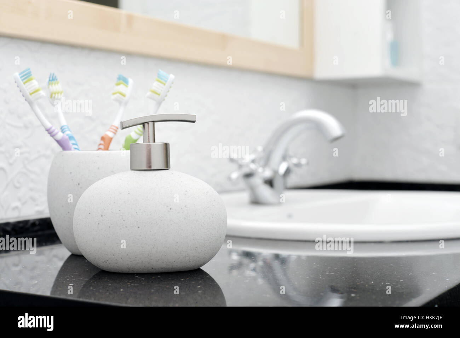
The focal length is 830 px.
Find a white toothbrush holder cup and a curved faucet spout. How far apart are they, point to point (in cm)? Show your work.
White toothbrush holder cup: at (76, 183), depth ≈ 89.0 cm
Curved faucet spout: at (275, 158), depth ≈ 136.8 cm
Offset in the image plane ≈ 24.2 cm
Depth offset = 136.8 - 89.0 = 47.8 cm
Straight-line distance = sqrt(offset in the image plane^2 + depth offset^2) = sqrt(24.2^2 + 47.8^2) = 53.6 cm
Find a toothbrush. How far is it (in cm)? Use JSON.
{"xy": [36, 95], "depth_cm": 87.3}
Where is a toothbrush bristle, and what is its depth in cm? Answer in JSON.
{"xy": [30, 84], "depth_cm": 87.0}
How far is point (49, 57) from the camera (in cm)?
111.0
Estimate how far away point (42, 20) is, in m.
1.078
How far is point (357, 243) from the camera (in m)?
0.983
